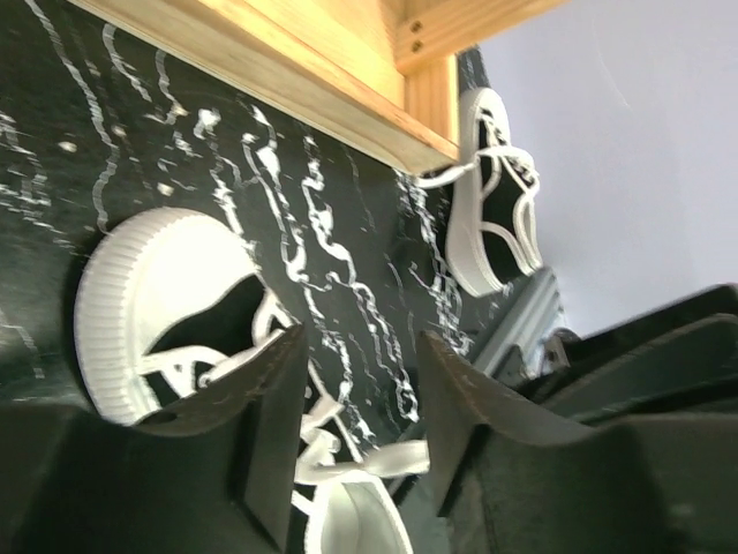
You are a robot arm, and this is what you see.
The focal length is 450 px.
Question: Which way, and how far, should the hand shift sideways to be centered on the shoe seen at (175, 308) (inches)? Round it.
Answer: 3 inches left

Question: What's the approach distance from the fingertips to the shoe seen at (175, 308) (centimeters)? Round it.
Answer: about 4 centimeters

